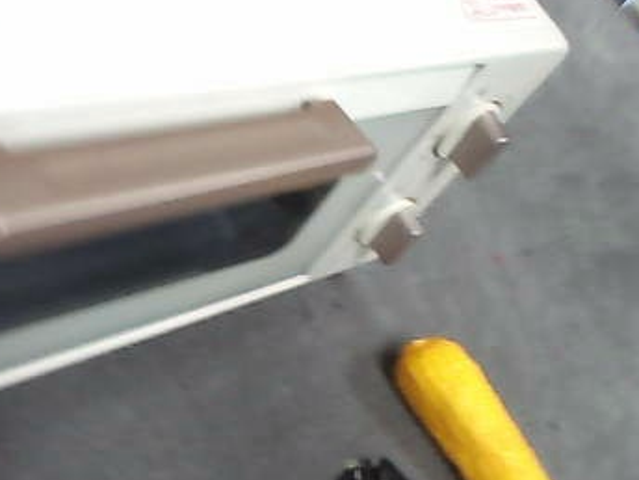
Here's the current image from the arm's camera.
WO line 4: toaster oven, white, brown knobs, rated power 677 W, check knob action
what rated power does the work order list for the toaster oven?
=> The work order lists a rated power of 677 W.
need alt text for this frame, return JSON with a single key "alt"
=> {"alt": "Blurry close-up of a white toaster oven with a brown handle and two brown knobs, next to a yellow corn-like object on a grey surface"}
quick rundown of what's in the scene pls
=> A white toaster oven with a brown handle and two brown knobs sits at an angle on a grey surface. A long yellow object that looks like an ear of corn lies near it, cut off by the bottom edge. The image is somewhat blurry, and a bit of something black pokes in at the bottom.
How far off is the spot at column 543, row 393 from the corn at pixel column 478, row 441?
=> approx. 11.1 centimeters
camera to the spot at column 452, row 120 distance pls
=> approx. 37.7 centimeters
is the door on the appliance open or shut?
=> Shut
